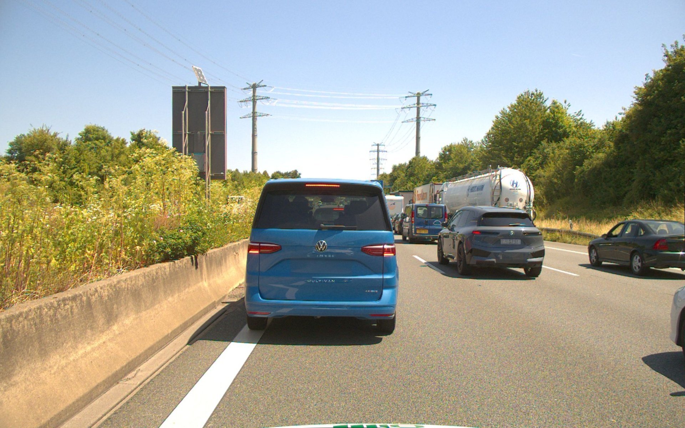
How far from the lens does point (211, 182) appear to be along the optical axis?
45.6ft

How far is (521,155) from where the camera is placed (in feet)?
229

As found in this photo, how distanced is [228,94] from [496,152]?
203ft

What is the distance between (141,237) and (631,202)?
3802 cm

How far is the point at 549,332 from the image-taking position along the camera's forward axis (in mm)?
7430

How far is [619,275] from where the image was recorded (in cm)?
1455

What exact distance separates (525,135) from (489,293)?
61.1 metres

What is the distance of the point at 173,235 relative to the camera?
7.90 metres

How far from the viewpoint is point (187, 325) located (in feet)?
24.5

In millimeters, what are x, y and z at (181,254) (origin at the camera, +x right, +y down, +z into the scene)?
(-2405, 603, 8326)

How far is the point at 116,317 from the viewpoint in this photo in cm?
561

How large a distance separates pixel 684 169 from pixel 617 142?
29.9ft

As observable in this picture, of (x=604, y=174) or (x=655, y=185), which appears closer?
(x=655, y=185)

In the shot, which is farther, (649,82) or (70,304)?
(649,82)

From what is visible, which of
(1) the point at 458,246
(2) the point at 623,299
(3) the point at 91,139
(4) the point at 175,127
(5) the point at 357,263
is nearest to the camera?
(5) the point at 357,263

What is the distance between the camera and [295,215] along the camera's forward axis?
6.78 m

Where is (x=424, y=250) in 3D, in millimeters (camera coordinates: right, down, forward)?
(3082, 1536, 23274)

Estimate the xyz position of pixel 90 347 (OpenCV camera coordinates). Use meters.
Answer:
(-2.23, 1.13, 4.98)

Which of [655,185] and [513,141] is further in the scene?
[513,141]

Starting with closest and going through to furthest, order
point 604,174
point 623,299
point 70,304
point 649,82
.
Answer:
1. point 70,304
2. point 623,299
3. point 649,82
4. point 604,174

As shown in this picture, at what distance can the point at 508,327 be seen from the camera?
766 cm

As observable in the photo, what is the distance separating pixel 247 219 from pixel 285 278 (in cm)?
795

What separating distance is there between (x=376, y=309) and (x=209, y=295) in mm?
3526
